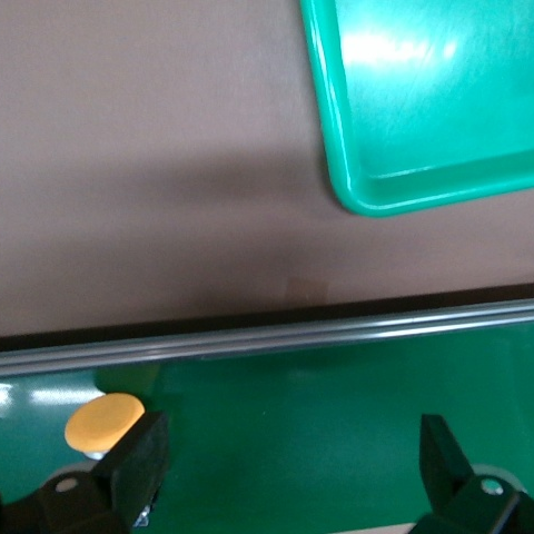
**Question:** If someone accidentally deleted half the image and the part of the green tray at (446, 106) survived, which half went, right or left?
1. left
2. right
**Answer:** 1

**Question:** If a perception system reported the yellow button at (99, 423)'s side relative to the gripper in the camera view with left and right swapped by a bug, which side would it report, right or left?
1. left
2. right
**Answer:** 2

